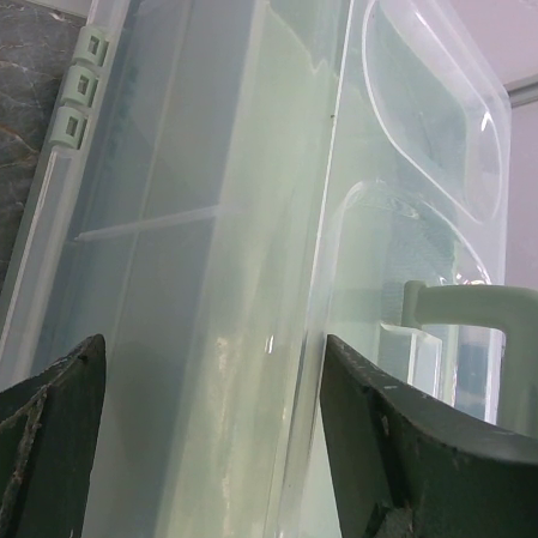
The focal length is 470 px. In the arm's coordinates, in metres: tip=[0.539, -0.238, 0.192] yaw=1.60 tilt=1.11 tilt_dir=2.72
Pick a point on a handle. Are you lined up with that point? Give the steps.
Handle: at (536, 407)
Going straight down, the gripper lands at: (212, 350)
Gap right in the image ≈ 0.083 m
Gap up in the image ≈ -0.019 m
Image right, in the arm's axes = (cos(yaw), sin(yaw)) = (cos(1.60), sin(1.60)) = (-0.029, 1.000)
Image up, in the arm's axes = (-sin(yaw), cos(yaw)) = (-1.000, -0.029)
Move = gap right · image right + gap up · image up = 0.083 · (-0.029, 1.000) + (-0.019) · (-1.000, -0.029) = (0.017, 0.084) m
Target = tip + move = (0.539, -0.238) + (0.017, 0.084) = (0.556, -0.154) m
Length of the move = √(0.017² + 0.084²) = 0.086 m
Lined up (within 0.02 m)? 0.086 ≥ 0.02, so no
